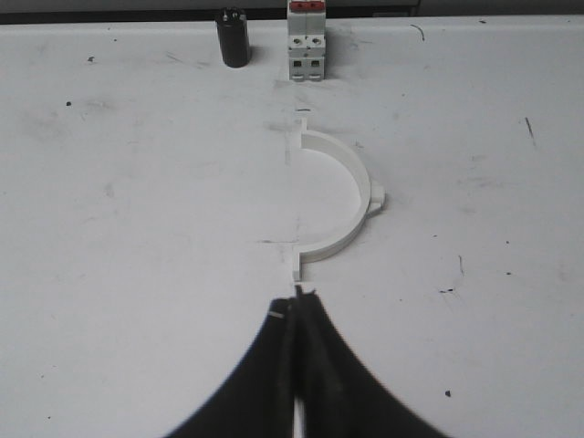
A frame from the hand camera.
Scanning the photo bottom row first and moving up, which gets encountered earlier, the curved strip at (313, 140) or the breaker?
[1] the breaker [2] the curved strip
2

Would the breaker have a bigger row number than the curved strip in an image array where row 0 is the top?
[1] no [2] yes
1

